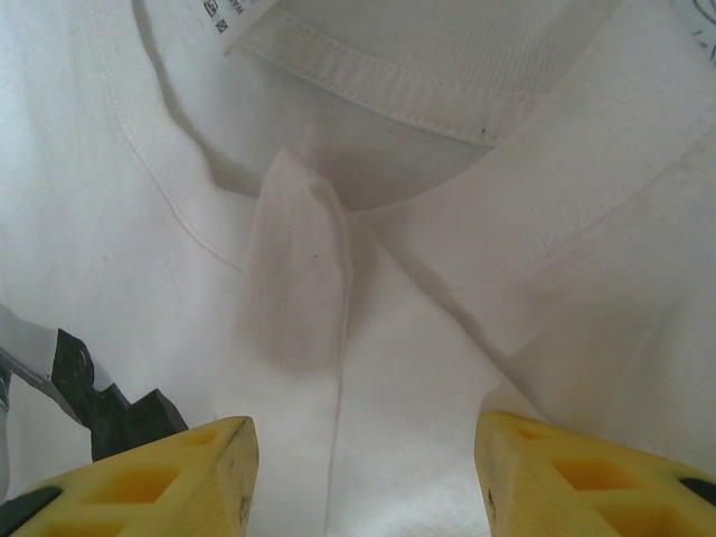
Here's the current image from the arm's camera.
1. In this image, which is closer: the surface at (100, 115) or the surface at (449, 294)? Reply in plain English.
The nearer one is the surface at (449, 294).
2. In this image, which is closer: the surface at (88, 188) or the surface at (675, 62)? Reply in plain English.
The nearer one is the surface at (675, 62).
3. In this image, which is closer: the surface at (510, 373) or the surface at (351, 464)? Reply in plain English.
The nearer one is the surface at (510, 373).
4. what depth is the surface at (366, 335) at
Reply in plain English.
109 millimeters or so.
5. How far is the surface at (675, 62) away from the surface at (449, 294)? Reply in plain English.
Somewhere around 58 millimeters.
